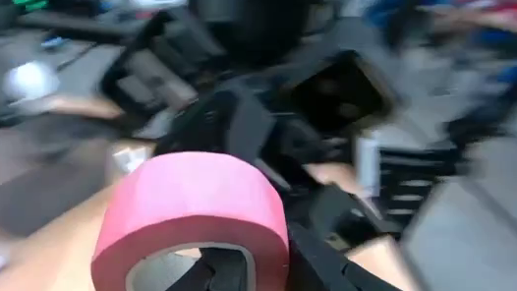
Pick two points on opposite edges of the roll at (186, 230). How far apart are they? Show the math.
Real size ~ 5.1 cm
Edges: (104, 219), (287, 244)
Apparent size = sqrt((287 - 104)**2 + (244 - 219)**2) = 185 px
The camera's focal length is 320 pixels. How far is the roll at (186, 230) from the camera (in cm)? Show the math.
Depth = focal length * real size / apparent size = 320 * 5.1 / 185 = 8.8 cm
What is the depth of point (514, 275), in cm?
166.4
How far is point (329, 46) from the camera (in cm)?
15.8
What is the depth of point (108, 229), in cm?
8.5
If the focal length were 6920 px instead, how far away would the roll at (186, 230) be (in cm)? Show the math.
Depth = focal length * real size / apparent size = 6920 * 5.1 / 185 = 190.8 cm
